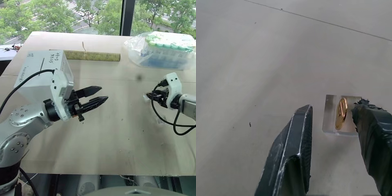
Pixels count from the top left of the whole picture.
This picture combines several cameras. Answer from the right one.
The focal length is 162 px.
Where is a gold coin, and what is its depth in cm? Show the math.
Position in the image: (341, 113)
Edge pixels: (338, 130), (344, 97)
Size in the image = √((344 - 338)² + (130 - 97)²) = 34 px
Real size ≈ 2.3 cm
Distance from the camera = focal length · real size / size in the image = 162 · 2.3 / 34 = 11.0 cm
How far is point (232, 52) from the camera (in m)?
0.182
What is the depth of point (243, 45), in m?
0.185
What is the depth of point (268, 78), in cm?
16.0
